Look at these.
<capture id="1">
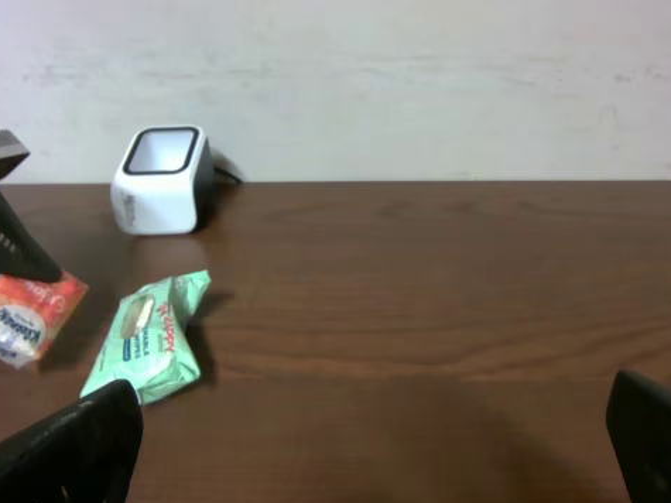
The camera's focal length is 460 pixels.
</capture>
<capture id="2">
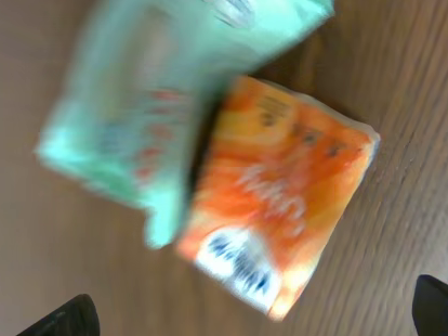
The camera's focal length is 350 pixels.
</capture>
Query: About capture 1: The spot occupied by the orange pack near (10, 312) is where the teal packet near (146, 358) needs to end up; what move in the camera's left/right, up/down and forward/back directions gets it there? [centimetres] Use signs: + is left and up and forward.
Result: [9.1, 2.8, 0.4]
